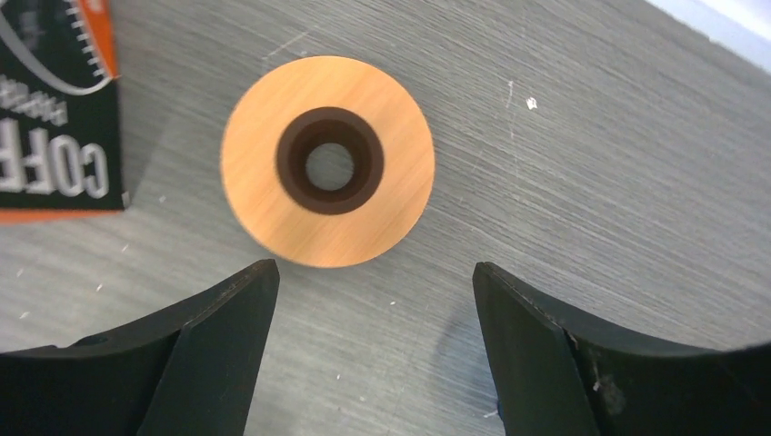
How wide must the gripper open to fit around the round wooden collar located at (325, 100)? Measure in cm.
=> 11.9cm
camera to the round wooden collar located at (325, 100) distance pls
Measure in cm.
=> 22.1cm
